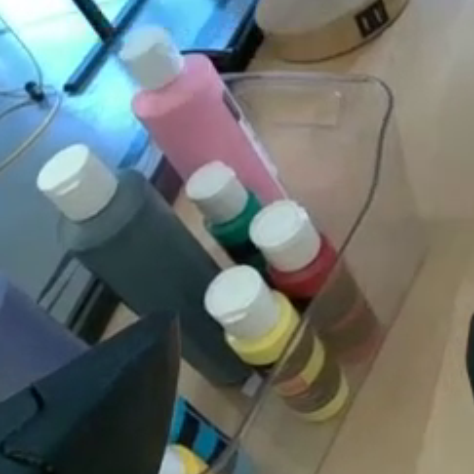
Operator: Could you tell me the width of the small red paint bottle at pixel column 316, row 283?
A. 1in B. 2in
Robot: A.
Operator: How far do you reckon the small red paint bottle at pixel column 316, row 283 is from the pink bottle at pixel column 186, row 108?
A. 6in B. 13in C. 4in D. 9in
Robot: C.
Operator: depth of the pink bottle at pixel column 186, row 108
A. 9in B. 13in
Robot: B.
